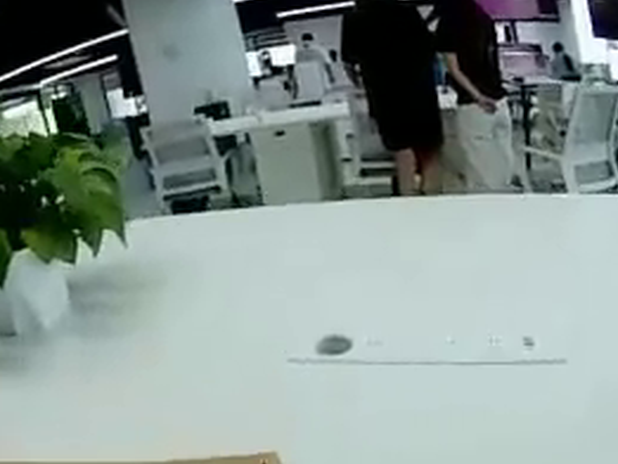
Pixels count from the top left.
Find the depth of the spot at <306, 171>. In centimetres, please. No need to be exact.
It's roughly 322cm from the lens.
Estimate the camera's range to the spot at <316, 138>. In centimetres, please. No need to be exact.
Depth: 324cm.
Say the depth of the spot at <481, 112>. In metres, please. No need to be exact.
2.62m.
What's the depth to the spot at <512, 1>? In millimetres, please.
2873mm from the camera.
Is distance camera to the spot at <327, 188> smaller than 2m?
no
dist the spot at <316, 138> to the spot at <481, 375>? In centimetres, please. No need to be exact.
Straight line: 289cm.
